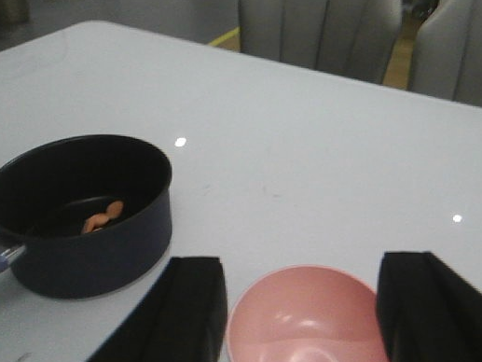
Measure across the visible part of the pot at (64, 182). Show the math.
Actual size ≈ 17.5 cm
Edges: (83, 136), (83, 297)
Size in the image = 297 - 136 = 161 px
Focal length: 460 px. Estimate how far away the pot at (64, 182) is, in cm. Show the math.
Depth = focal length · actual size / size in the image = 460 · 17.5 / 161 = 50.0 cm
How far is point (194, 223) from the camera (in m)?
0.537
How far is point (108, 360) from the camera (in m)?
0.075
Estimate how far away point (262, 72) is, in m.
0.895
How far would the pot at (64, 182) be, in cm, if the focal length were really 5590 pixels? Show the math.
Depth = focal length · actual size / size in the image = 5590 · 17.5 / 161 = 607.6 cm
